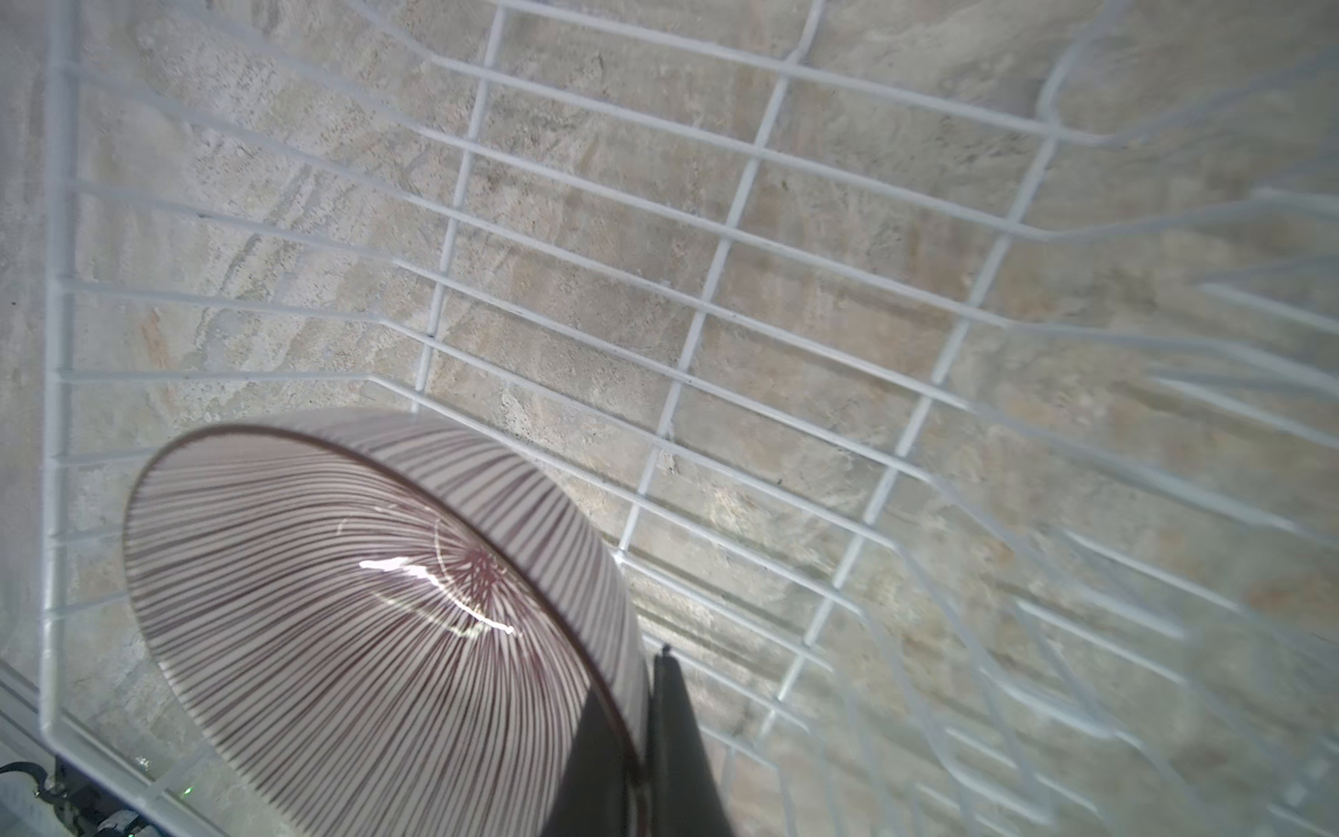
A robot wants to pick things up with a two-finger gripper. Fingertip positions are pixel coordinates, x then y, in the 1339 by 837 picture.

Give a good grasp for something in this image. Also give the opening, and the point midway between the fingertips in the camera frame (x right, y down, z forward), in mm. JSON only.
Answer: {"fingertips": [[681, 257], [699, 185]], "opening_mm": 26, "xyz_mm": [22, -74, 187]}

